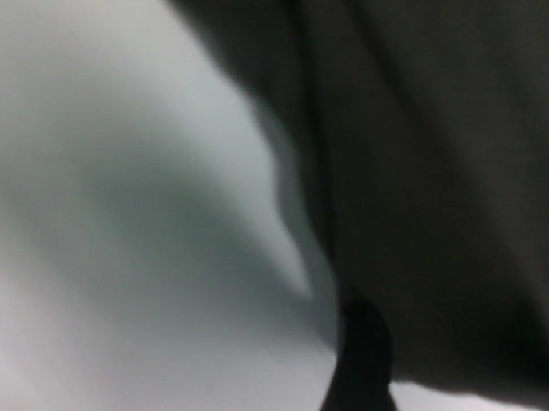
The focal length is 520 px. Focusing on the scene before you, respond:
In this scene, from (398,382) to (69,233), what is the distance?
0.309ft

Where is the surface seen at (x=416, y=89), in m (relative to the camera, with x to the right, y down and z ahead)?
(0.035, -0.028, 0.127)

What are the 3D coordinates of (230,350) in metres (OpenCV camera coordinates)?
(-0.012, 0.039, 0.138)

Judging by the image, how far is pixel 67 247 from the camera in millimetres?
131

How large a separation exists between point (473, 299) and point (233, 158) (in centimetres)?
7.2

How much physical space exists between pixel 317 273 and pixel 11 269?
0.254ft

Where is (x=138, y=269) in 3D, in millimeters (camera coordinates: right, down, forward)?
(-35, 17, 133)

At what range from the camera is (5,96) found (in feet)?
0.41

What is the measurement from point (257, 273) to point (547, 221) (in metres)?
0.08

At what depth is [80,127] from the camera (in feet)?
0.42

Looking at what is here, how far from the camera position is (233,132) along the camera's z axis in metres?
0.13

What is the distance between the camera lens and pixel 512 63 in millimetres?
128

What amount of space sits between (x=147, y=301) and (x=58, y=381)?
3.2 centimetres

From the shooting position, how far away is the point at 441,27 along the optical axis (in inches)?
4.93

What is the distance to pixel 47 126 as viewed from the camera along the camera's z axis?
0.13 m

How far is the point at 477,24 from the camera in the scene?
0.413 ft

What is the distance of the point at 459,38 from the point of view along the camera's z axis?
0.413 ft

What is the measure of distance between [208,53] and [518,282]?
98mm
